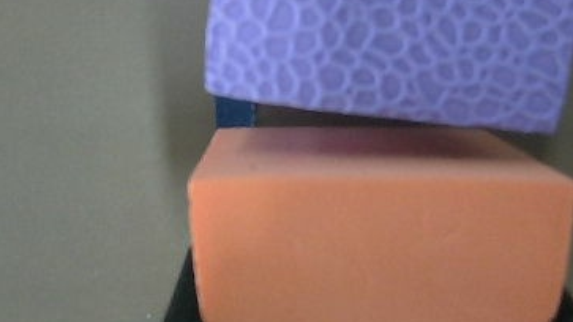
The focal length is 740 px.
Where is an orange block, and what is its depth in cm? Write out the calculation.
Location: (382, 265)
Edges: (201, 305), (556, 305)
Span in pixels = 556 - 201 = 355 px
True span ≈ 5.8 cm
Depth = focal length * true span / span in pixels = 740 * 5.8 / 355 = 12.1 cm
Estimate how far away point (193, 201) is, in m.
0.117
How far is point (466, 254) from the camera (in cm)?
11.8
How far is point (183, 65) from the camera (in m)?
0.184
